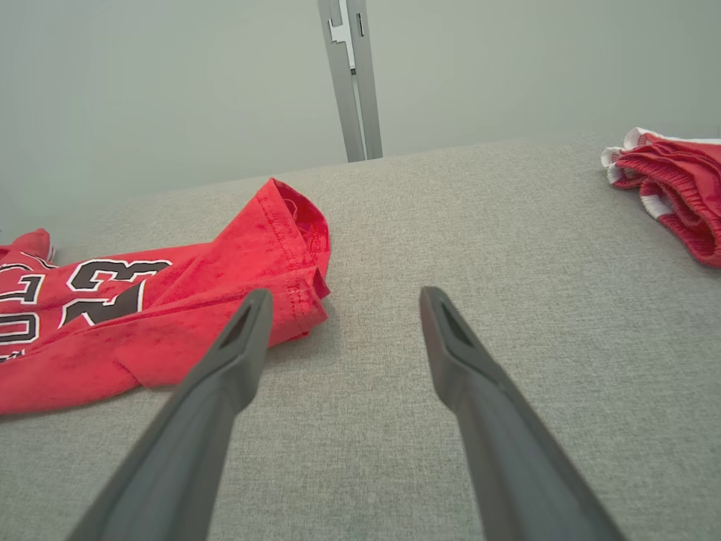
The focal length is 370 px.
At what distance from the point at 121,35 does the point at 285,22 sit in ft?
1.022

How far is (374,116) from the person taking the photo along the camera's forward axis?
2.408 ft

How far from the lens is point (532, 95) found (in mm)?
699

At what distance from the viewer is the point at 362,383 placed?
21.4 centimetres

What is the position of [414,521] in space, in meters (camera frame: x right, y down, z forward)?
(0.024, 0.113, 0.167)

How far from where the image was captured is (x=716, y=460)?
0.545 ft

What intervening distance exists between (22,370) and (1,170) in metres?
0.903

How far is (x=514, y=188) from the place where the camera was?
1.145ft

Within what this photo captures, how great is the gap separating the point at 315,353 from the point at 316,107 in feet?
2.029

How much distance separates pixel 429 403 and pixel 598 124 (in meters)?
0.755

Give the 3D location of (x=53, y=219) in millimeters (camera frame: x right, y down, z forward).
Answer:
(-448, -75, 500)

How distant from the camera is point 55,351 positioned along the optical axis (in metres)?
0.231

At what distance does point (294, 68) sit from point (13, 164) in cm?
71.7

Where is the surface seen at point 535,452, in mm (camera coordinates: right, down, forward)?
(30, 31, 64)

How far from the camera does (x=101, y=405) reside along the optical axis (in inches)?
8.94

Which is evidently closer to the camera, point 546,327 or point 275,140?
point 546,327

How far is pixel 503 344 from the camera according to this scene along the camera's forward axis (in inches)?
8.69

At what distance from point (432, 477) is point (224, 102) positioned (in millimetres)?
755

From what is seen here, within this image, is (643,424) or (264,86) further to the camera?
(264,86)

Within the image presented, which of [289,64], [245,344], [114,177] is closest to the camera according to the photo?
[245,344]

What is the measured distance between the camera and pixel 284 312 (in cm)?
20.3

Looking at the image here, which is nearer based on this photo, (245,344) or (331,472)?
(245,344)

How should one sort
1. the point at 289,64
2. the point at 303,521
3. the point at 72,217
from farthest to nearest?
the point at 289,64, the point at 72,217, the point at 303,521
